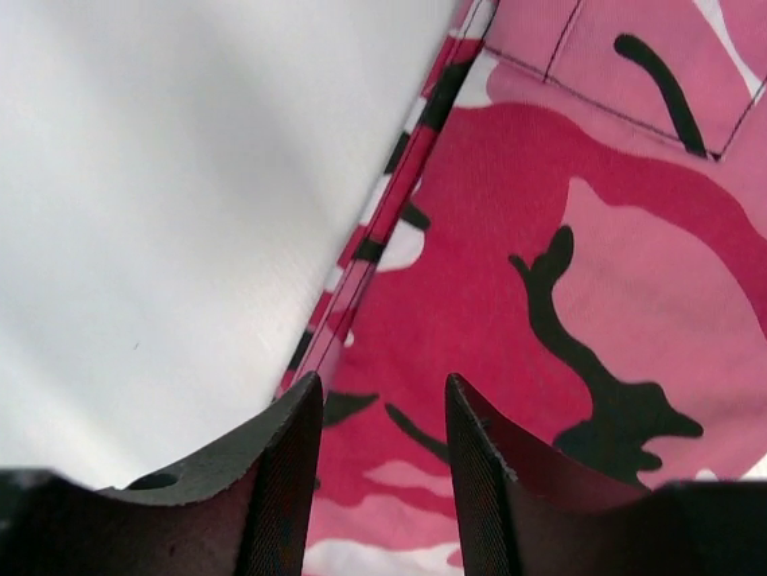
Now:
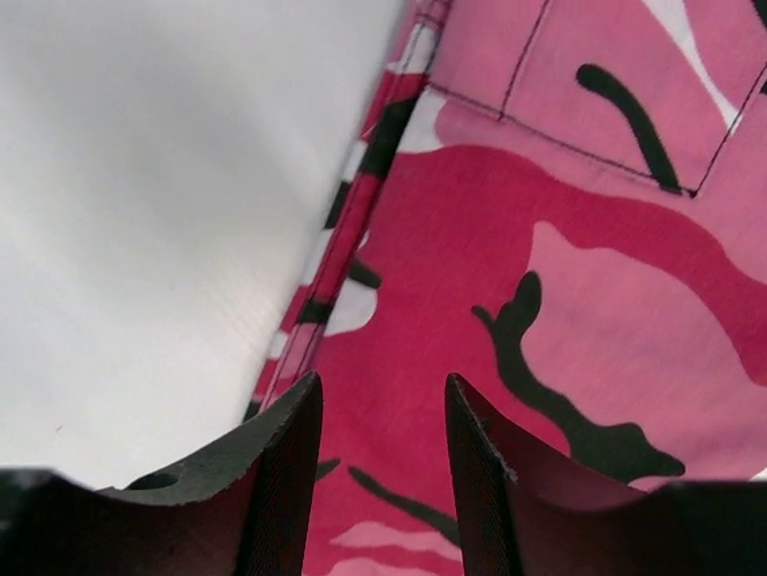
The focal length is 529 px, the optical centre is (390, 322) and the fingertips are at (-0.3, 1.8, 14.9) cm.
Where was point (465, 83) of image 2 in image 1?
[515, 47]
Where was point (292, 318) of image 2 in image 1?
[349, 254]
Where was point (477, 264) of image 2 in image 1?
[516, 214]
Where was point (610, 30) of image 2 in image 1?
[646, 4]
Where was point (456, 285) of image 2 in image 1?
[496, 233]
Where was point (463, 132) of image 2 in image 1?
[511, 91]
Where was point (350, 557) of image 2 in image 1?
[380, 493]
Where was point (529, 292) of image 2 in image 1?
[562, 245]
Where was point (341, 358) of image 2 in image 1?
[388, 294]
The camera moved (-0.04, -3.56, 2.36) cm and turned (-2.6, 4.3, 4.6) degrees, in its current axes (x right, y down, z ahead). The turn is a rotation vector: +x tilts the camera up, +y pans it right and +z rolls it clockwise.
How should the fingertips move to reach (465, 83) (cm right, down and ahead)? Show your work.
In image 1: (515, 47)
Lens distortion: small
Without the rotation = (515, 47) rotated by (2.6, -4.3, -4.6) degrees = (453, 12)
Shift in y = 12 - 83 = -71 px
Pixels from centre = 12 - 322 = -310 px
Depth = (focal length × move down - pixels from centre × move ahead) / shift = (529 × (-3.56) - (-310) × 2.36) / (-71) = (-1883.24 - (-731.6)) / (-71) = -1151.64 / (-71) = 16.2 cm
Right of the camera = (x - centre x) × depth / focal length = (465 - 390) × 16.2 / 529 = 2.3 cm
Down from the camera = (y - centre y) × depth / focal length = (83 - 322) × 16.2 / 529 = -7.3 cm
From the fingertips = (right, down, depth) - fingertips = (2.3, -7.3, 16.2) - (-0.3, 1.8, 14.9) = (2.6, -9.1, 1.3) cm
If I closed now, would that point be between the fingertips? no
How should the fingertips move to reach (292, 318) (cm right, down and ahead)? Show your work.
In image 1: (349, 254)
Lens distortion: small
Without the rotation = (349, 254) rotated by (2.6, -4.3, -4.6) degrees = (302, 234)
Shift in y = 234 - 318 = -84 px
Pixels from centre = 234 - 322 = -88 px
Depth = (focal length × move down - pixels from centre × move ahead) / shift = (529 × (-3.56) - (-88) × 2.36) / (-84) = (-1883.24 - (-207.68)) / (-84) = -1675.56 / (-84) = 19.9 cm
Right of the camera = (x - centre x) × depth / focal length = (292 - 390) × 19.9 / 529 = -3.7 cm
Down from the camera = (y - centre y) × depth / focal length = (318 - 322) × 19.9 / 529 = -0.2 cm
From the fingertips = (right, down, depth) - fingertips = (-3.7, -0.2, 19.9) - (-0.3, 1.8, 14.9) = (-3.4, -2.0, 5.0) cm
If I closed now, would that point be between the fingertips? no
